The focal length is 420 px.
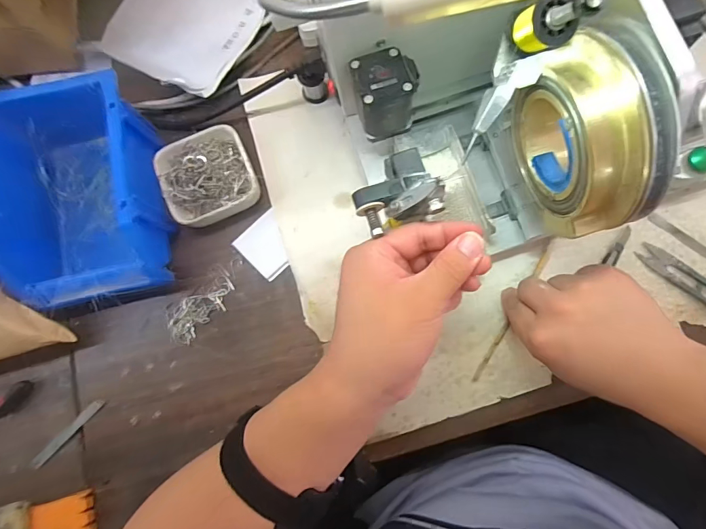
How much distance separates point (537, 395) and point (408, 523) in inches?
6.18

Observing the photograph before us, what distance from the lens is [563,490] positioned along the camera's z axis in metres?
0.376

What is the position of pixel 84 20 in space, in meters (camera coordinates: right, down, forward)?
(-0.280, -0.258, 0.472)

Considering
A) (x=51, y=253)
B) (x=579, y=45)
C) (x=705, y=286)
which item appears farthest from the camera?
(x=51, y=253)

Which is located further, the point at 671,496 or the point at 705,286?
the point at 671,496

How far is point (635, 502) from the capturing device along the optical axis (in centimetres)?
40.1

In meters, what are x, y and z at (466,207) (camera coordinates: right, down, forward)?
(0.107, -0.053, 0.376)

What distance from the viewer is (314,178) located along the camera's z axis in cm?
41.7

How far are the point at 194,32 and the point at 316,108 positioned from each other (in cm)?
14.7

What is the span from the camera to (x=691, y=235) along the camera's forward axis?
0.368m

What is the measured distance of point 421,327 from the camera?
0.250m

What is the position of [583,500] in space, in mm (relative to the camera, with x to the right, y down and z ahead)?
(218, 223, 370)

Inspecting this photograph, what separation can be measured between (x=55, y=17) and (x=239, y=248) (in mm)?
289

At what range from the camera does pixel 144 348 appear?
1.346 feet

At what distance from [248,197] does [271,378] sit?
0.169m

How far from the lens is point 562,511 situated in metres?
0.347

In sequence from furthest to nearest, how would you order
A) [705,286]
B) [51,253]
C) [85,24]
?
1. [85,24]
2. [51,253]
3. [705,286]

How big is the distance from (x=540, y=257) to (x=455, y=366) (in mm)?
132

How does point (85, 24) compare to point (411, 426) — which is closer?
point (411, 426)

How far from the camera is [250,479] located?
0.913 feet

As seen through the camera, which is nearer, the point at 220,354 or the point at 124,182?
the point at 124,182

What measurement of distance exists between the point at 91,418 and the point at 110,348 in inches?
2.42

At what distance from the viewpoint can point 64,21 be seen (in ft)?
1.475
